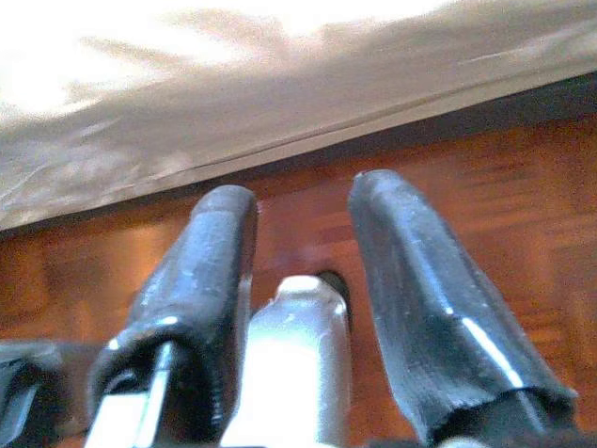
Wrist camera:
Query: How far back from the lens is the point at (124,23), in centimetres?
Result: approximately 27.3 centimetres
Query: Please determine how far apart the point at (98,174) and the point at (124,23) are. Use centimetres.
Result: approximately 19.8 centimetres
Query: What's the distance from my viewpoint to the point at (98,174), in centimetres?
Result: approximately 42.0 centimetres
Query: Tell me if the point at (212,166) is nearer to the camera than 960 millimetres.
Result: yes
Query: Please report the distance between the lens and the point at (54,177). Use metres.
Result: approximately 0.406 metres
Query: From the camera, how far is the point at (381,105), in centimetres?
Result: approximately 39.0 centimetres
